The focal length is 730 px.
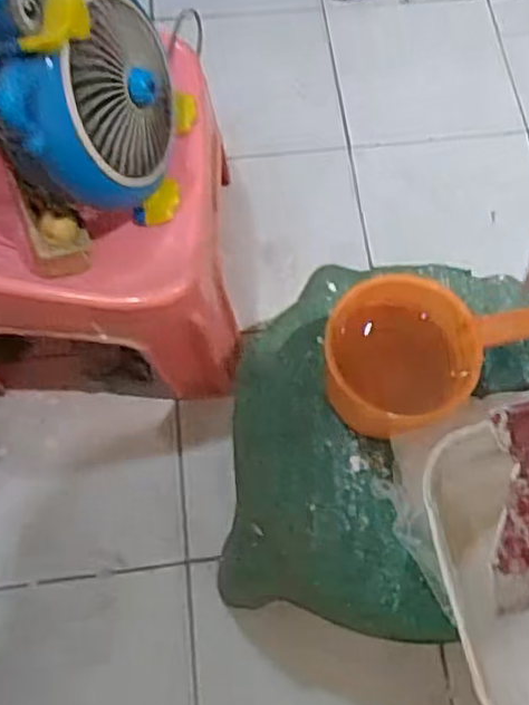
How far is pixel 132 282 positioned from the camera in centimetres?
75.7

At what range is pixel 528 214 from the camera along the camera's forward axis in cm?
107.4

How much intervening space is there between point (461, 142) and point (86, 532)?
0.784 meters

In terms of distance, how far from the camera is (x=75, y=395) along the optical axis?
98.1 centimetres

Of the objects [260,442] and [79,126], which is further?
[260,442]

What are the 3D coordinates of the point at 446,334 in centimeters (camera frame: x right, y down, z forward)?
(17.3, -1.8, 67.9)

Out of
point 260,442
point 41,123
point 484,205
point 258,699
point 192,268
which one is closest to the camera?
point 41,123

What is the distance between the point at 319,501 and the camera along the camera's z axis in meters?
0.685

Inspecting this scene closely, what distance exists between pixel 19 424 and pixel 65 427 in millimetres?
58

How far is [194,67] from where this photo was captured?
860 mm

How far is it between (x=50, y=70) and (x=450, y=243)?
0.677 m

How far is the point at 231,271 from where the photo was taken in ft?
3.432

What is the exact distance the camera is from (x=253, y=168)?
1.087m

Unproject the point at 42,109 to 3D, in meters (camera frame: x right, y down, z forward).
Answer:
(-0.189, -0.208, 0.618)

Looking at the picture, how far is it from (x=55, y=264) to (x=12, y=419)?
1.009 ft

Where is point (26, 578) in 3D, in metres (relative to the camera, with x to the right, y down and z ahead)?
(-0.286, 0.270, 0.915)

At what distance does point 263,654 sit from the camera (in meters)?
0.900

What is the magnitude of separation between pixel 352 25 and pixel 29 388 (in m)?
0.804

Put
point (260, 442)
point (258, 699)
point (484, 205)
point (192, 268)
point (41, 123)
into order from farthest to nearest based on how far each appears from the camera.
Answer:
point (484, 205) > point (258, 699) > point (192, 268) > point (260, 442) > point (41, 123)

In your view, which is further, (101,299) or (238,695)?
(238,695)

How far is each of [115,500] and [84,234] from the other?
0.368 m

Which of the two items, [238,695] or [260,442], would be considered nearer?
[260,442]

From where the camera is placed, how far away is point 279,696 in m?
0.887
